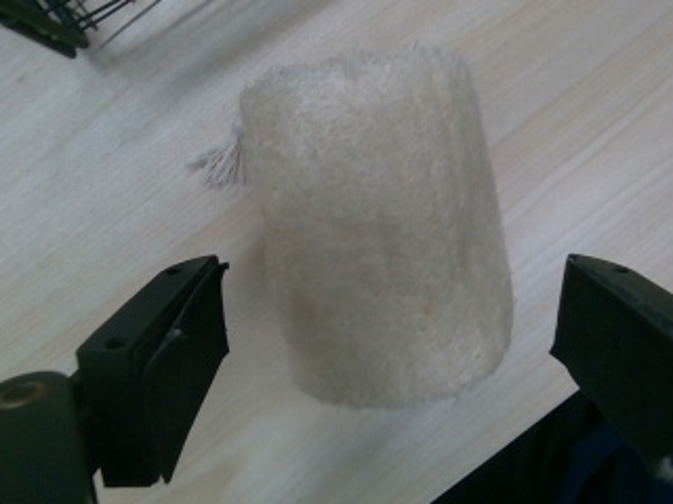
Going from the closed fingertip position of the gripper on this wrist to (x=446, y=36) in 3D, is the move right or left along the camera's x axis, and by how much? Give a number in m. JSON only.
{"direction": "right", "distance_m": 0.024}

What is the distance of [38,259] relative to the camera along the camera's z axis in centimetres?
14.4

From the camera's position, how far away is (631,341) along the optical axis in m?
0.075

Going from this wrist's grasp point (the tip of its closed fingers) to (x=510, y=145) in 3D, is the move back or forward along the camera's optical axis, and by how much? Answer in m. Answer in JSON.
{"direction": "forward", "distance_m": 0.046}

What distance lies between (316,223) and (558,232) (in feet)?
0.371

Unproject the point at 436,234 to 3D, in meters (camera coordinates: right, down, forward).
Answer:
(0.021, -0.004, 0.097)

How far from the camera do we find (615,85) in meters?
0.160

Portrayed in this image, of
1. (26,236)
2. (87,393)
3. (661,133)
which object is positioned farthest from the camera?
(661,133)

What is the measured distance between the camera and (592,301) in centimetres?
8.6

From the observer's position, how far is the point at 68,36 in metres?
0.112

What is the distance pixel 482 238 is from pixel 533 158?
0.074m

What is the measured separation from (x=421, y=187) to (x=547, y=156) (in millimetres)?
91

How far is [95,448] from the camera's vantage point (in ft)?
0.225

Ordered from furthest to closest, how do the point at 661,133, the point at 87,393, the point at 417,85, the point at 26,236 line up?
the point at 661,133 → the point at 26,236 → the point at 417,85 → the point at 87,393

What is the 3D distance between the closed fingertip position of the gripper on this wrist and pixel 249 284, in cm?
6.0

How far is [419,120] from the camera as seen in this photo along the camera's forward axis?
0.309ft

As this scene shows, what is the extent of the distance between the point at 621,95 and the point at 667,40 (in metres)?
0.025

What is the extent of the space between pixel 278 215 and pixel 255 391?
0.289ft

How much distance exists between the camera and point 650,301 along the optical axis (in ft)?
0.248

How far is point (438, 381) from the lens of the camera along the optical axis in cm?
10.1

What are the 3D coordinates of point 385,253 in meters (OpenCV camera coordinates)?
(0.011, 0.000, 0.098)

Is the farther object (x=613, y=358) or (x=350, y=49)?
(x=350, y=49)

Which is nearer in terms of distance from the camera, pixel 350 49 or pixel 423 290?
pixel 423 290

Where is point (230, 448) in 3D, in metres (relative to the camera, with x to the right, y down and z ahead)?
(-0.039, 0.073, 0.170)

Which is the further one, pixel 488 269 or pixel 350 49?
pixel 350 49

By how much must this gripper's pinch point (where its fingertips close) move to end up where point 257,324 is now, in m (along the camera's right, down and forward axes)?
(-0.040, 0.018, 0.047)
